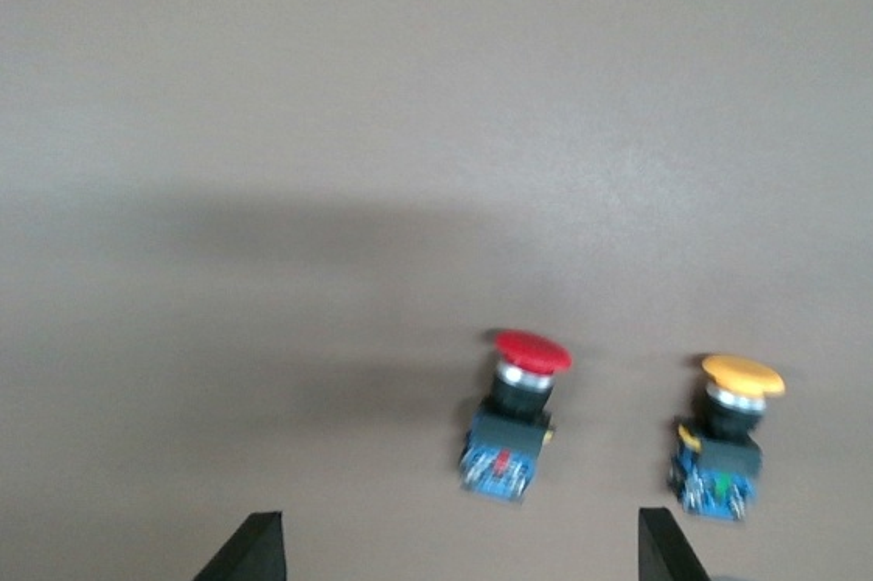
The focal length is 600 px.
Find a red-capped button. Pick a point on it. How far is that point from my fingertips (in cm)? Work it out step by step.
Where the fingertips would meet: at (461, 519), depth ~ 16.4 cm
Red-capped button: at (525, 351), depth ~ 28.1 cm
Forward = object depth - fingertip depth = 28.1 - 16.4 = 11.7 cm
Right of the fingertips ~ 2.2 cm
Down from the fingertips ~ -3.6 cm
Distance = sqrt(forward**2 + right**2 + down**2) = sqrt(11.7**2 + 2.2**2 + (-3.6)**2) = 12.4 cm
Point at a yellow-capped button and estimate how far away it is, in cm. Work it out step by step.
Pixel: (743, 376)
Opposite edges: (703, 367), (784, 387)
Size in the image = sqrt((784 - 703)**2 + (387 - 367)**2) = 83 px
Actual size ~ 3.8 cm
Distance = focal length * actual size / size in the image = 600 * 3.8 / 83 = 27.5 cm
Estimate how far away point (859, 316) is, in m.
0.312
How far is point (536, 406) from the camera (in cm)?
28.6
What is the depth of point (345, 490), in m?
0.314
